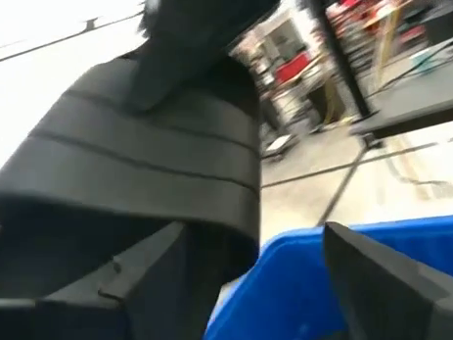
For alignment with the slide @ (136, 147), how should the TCP move across and up or down in its own frame?
left by 5.0 centimetres / up by 2.1 centimetres
In the approach direction, what's the distance between the fingertips and the slide @ (136, 147)?
3.9 centimetres
